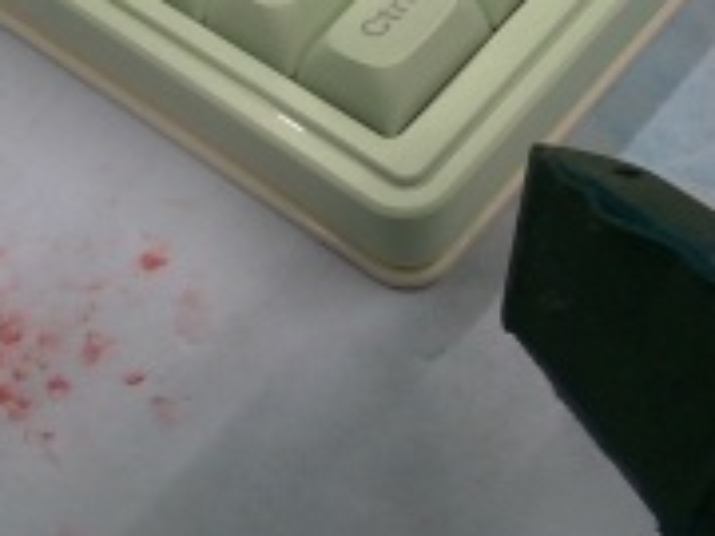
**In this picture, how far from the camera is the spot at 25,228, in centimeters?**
14.7

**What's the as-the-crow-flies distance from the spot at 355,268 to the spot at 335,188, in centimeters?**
1.9

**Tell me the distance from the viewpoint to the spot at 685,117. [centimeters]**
14.5

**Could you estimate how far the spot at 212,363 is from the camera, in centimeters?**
13.3

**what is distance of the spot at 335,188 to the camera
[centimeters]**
12.3

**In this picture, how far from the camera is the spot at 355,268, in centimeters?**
13.8

